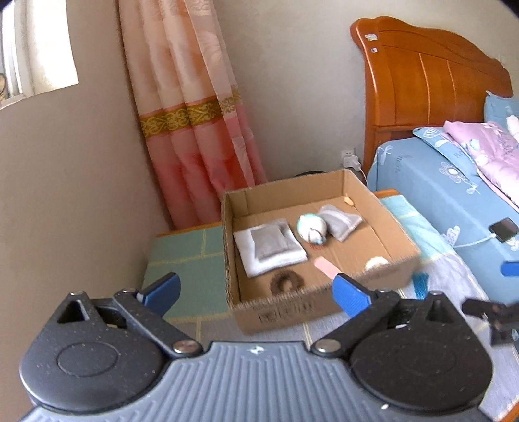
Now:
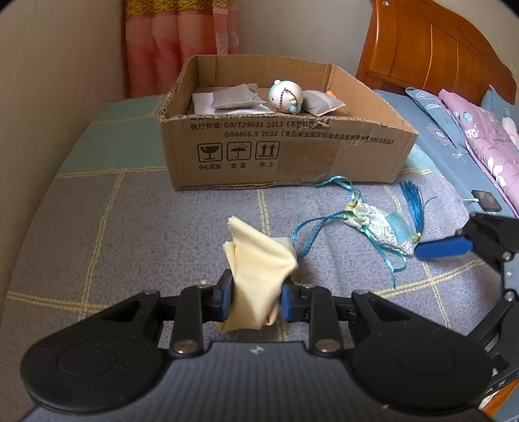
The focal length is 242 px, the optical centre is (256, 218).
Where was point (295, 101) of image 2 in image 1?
[321, 237]
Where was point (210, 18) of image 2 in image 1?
[222, 124]
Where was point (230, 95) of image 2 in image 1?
[268, 241]
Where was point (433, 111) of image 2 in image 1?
[442, 148]
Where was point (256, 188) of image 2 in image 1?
[301, 322]
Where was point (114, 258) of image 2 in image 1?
hidden
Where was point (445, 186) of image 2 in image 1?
[452, 265]
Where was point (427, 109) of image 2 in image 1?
[436, 147]
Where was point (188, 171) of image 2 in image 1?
[254, 326]
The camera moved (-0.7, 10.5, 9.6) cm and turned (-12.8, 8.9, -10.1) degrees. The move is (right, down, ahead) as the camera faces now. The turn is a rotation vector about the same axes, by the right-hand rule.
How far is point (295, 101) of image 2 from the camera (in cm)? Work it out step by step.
Same point in image 1: (321, 237)
Lens distortion: too large to triangulate
Depth by eye ≈ 27.6 cm
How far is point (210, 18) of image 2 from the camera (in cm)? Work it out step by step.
Same point in image 1: (222, 124)
Lens distortion: too large to triangulate
Depth by eye ≈ 46.7 cm
